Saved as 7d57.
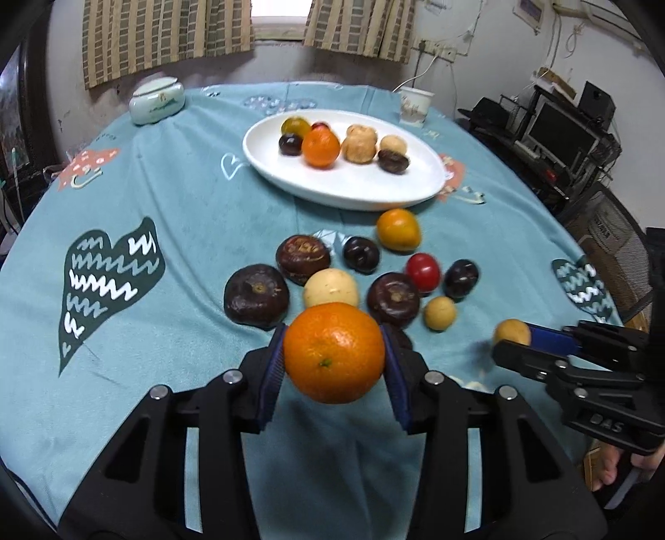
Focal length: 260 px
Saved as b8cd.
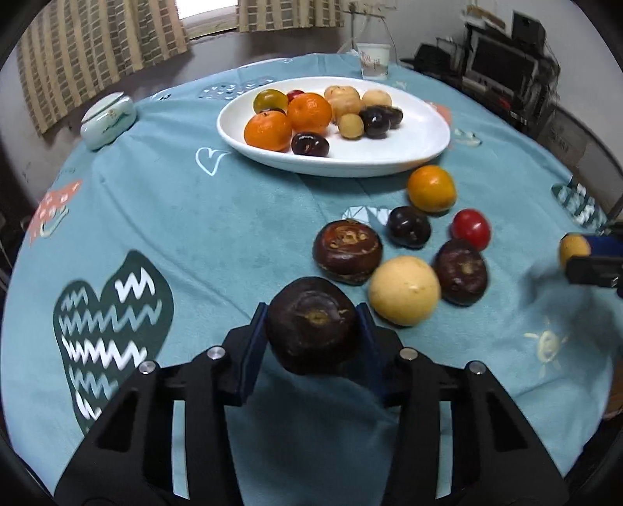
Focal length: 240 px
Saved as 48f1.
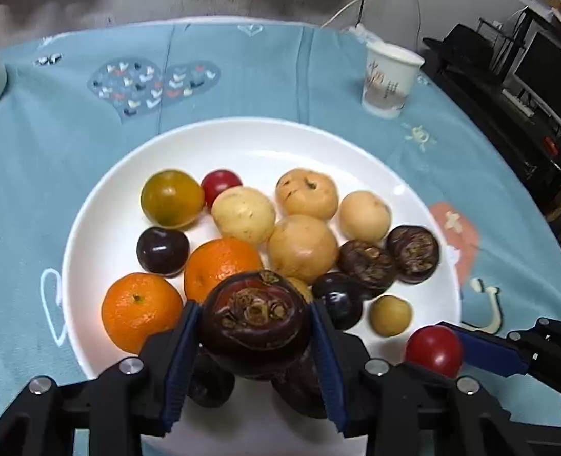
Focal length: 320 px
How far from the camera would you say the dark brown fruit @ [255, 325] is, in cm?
10.2

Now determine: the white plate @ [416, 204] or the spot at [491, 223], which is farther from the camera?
spot at [491, 223]

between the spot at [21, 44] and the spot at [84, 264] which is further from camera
spot at [21, 44]

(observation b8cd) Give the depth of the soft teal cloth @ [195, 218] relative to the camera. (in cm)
17.3

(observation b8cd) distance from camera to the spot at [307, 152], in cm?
18.4

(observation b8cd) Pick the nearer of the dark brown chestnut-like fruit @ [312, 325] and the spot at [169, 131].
dark brown chestnut-like fruit @ [312, 325]

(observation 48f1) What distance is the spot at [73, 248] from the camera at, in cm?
15.2

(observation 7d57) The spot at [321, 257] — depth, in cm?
18.7

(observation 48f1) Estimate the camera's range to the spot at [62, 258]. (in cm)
17.7

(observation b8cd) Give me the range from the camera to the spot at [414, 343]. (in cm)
11.4

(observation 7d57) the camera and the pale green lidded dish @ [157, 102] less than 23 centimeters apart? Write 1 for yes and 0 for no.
0

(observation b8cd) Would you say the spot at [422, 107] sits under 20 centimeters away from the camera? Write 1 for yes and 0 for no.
0

